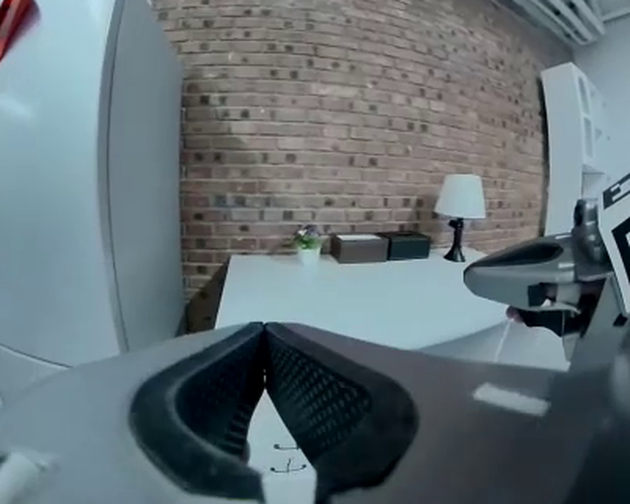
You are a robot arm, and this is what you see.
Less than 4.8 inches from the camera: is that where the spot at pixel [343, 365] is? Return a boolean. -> true
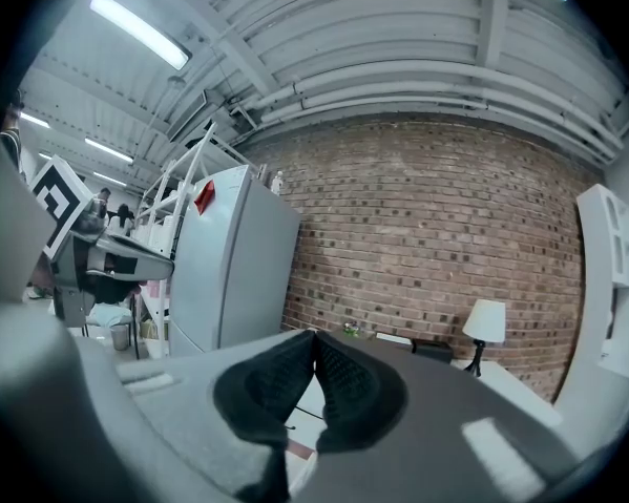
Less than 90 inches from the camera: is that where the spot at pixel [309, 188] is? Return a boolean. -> true
